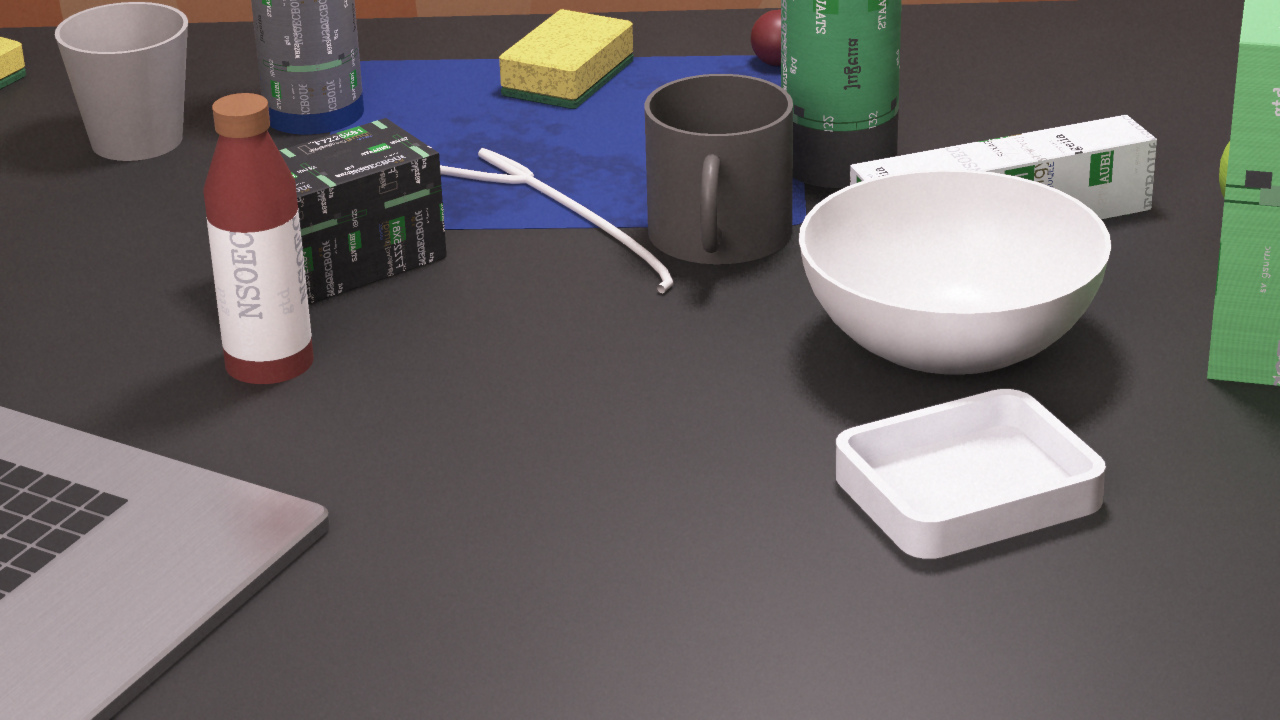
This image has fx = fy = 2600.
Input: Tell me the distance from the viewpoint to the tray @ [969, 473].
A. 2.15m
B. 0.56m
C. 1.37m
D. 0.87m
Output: C.
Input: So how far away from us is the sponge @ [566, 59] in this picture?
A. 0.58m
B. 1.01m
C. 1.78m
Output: C.
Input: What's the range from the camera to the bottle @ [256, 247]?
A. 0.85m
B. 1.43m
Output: B.
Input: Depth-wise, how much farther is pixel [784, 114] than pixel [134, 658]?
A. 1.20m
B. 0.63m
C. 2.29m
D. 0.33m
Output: D.
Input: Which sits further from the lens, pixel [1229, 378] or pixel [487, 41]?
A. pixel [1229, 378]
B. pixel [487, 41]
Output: B.
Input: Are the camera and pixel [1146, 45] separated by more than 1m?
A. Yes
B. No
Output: A.
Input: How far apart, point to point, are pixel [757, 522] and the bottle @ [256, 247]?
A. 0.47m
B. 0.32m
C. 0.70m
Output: B.
